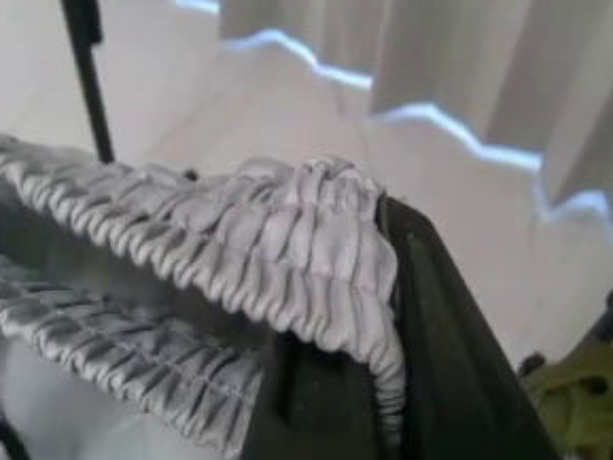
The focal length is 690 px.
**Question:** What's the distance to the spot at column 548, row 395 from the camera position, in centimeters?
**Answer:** 61.8 centimeters

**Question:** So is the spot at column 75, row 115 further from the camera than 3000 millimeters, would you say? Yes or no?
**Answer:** no

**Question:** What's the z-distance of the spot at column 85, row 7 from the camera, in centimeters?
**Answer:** 85.8 centimeters

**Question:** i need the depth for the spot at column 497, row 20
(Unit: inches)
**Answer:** 50.1 inches

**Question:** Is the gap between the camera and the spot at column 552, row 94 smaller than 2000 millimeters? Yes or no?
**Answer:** yes

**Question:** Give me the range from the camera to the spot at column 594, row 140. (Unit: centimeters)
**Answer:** 124.2 centimeters

